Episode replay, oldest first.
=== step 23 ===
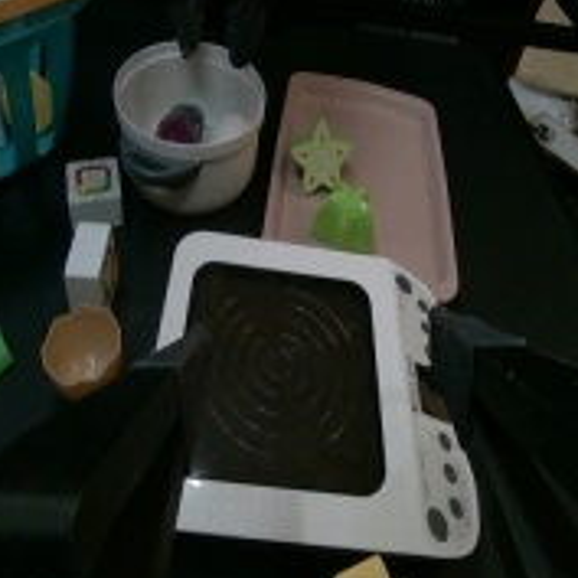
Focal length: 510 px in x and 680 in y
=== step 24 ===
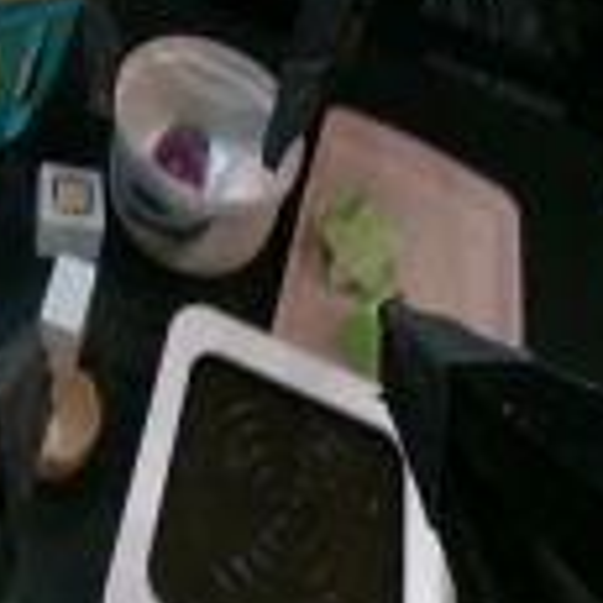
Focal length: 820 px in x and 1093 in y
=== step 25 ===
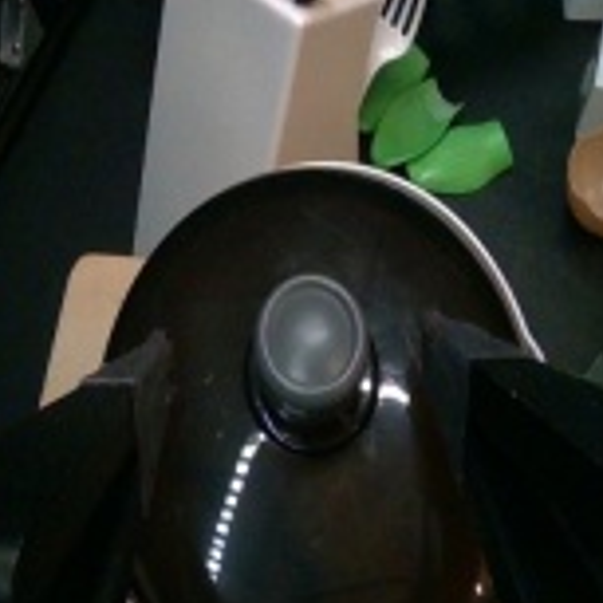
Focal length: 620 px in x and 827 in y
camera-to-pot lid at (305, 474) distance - 148 mm
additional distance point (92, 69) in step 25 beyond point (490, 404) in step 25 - 291 mm
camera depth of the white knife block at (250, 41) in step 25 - 241 mm
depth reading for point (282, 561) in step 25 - 143 mm
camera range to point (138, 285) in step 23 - 356 mm
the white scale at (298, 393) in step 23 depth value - 293 mm
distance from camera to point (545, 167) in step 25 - 353 mm
